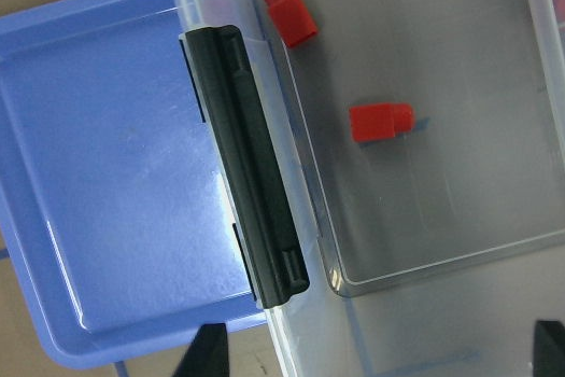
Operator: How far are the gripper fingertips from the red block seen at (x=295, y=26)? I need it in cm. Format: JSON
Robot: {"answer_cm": 32.0}
